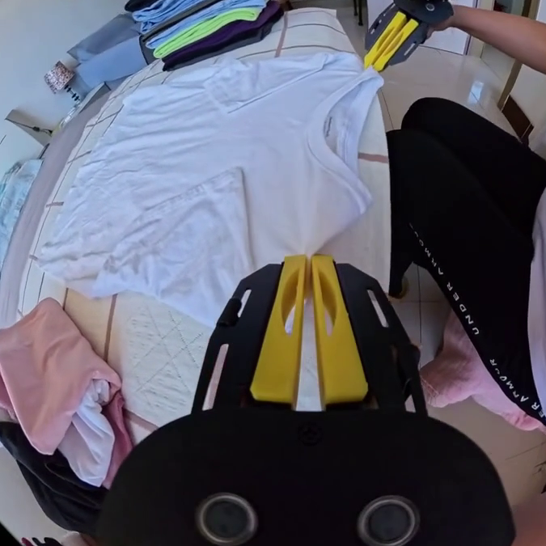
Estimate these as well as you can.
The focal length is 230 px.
**Question:** Along the viewing direction, how far away is point 153,363?
**Answer:** 21.4 centimetres

**Question:** Point 299,92 is how far from the camera?
**Answer:** 27.1 centimetres

**Question:** What distance is point 433,154 from the camera at?
**Answer:** 22.3 centimetres

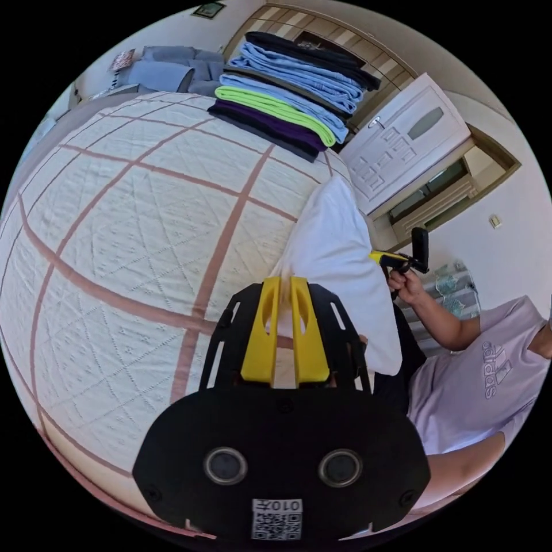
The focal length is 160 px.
**Question:** Along the viewing direction, how far away is point 330,353?
**Answer:** 6.9 centimetres

**Question:** Point 264,221 is how far from the camera?
**Answer:** 19.2 centimetres

**Question:** What distance is point 211,293 from the camera at?
**Answer:** 13.3 centimetres

